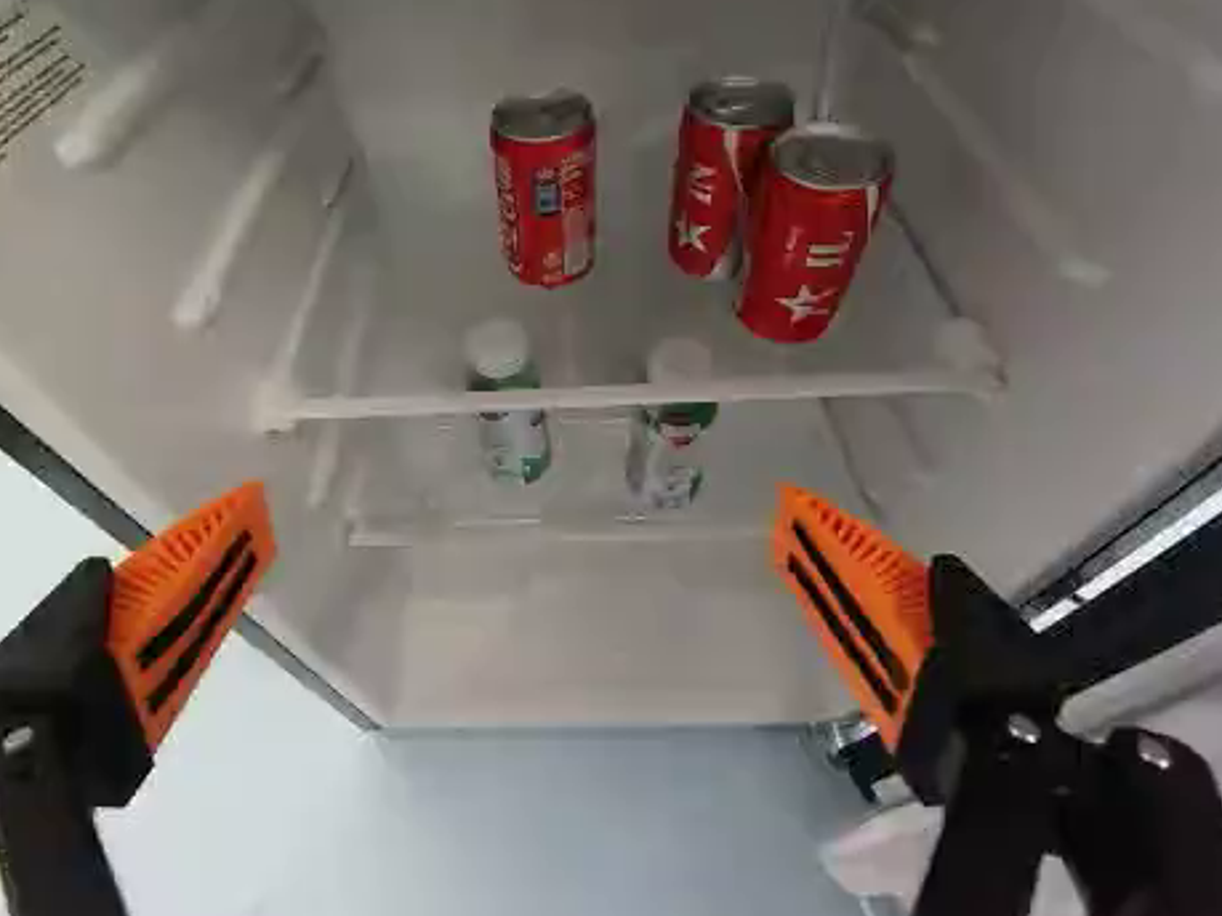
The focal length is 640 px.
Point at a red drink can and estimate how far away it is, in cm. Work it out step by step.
Location: (738, 113)
Edge pixels: (687, 270), (751, 78)
Size in pixels = √((751 - 687)² + (270 - 78)²) = 202 px
True size ≈ 10.9 cm
Distance = focal length · true size / size in pixels = 640 · 10.9 / 202 = 34.5 cm
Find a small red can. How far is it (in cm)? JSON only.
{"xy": [541, 137], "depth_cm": 32.5}
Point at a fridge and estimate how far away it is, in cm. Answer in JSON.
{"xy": [91, 33], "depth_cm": 23.5}
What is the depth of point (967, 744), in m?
0.104
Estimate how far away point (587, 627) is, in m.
0.629
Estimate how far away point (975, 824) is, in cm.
9.1
